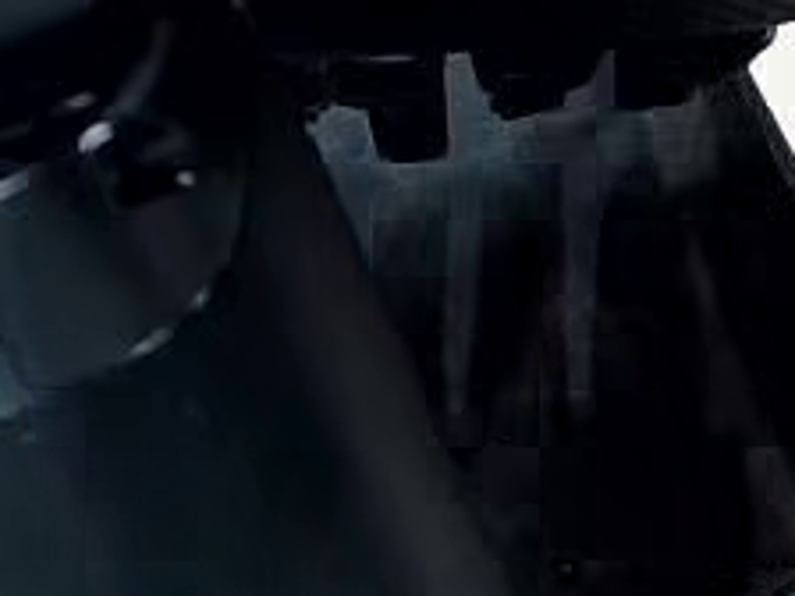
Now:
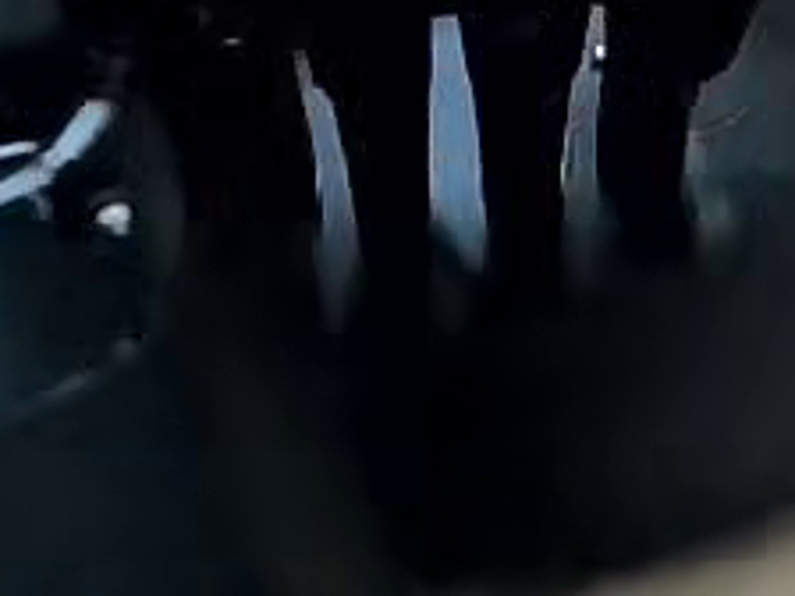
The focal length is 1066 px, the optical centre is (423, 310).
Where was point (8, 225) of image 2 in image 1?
on the gripper
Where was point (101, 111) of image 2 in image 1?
on the gripper
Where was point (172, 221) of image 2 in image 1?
on the gripper
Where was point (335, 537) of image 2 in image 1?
on the gripper
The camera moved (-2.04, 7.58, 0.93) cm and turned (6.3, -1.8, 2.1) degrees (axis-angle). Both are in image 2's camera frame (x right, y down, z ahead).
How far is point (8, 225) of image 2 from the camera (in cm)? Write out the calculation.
Match in image 1: it moves with the camera, so can't triangulate
Estimated depth ~ 5.3 cm
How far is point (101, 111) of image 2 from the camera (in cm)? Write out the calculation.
Match in image 1: it moves with the camera, so can't triangulate
Estimated depth ~ 5.6 cm
